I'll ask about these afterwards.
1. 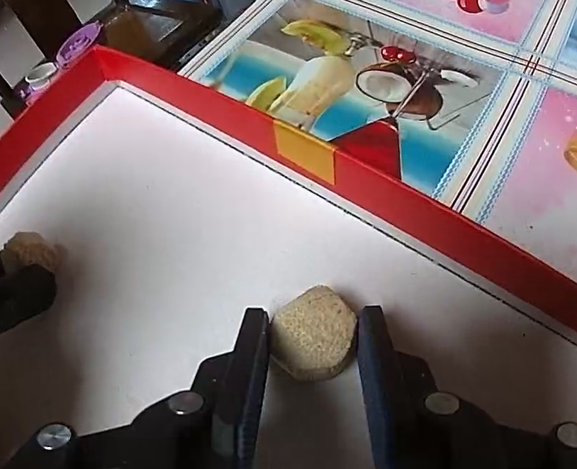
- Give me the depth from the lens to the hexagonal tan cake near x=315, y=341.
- Estimated at 11.7cm.
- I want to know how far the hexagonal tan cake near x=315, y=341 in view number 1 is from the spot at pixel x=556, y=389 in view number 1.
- Close to 7.5cm.
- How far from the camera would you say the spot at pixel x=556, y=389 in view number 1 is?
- 10.7cm from the camera.
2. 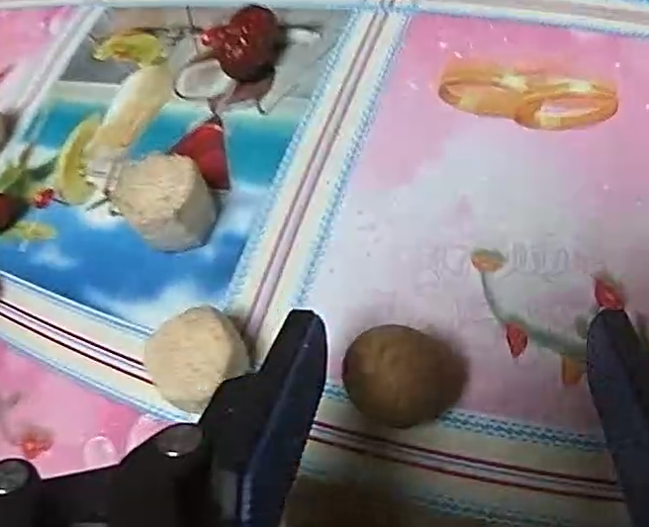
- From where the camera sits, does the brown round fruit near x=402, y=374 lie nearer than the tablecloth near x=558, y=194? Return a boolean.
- true
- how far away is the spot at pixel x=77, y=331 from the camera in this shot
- Somewhere near 17.5cm.
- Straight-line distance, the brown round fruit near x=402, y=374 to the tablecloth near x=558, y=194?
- roughly 6.8cm
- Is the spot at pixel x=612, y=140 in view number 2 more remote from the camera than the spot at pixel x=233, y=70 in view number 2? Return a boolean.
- false
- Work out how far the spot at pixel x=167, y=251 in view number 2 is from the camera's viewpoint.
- Around 17.7cm.
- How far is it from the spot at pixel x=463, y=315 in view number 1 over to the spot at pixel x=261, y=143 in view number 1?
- roughly 9.1cm
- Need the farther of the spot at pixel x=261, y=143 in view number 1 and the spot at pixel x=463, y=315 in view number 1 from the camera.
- The spot at pixel x=261, y=143 in view number 1, by depth.
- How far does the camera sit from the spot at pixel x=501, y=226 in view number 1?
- 14.2cm.
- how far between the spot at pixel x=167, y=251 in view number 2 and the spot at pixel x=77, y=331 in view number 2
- approx 3.8cm
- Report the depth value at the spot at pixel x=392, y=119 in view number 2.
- Close to 17.9cm.
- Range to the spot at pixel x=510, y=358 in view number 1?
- Roughly 11.5cm.
